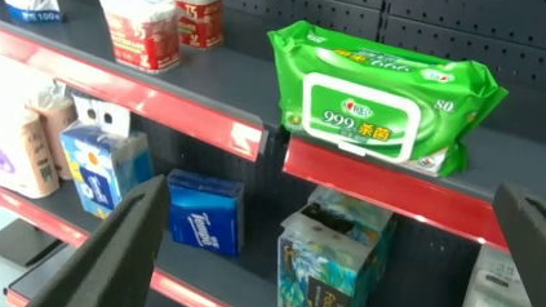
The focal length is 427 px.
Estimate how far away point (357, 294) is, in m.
0.658
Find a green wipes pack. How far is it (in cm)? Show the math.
Location: (387, 96)
Endpoints: (277, 77), (479, 124)
Apparent size = sqrt((479 - 277)**2 + (124 - 77)**2) = 207 px
Real size ~ 19.4 cm
Depth = focal length * real size / apparent size = 427 * 19.4 / 207 = 40.0 cm
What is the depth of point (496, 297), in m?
0.674
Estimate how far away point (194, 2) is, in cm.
56.6
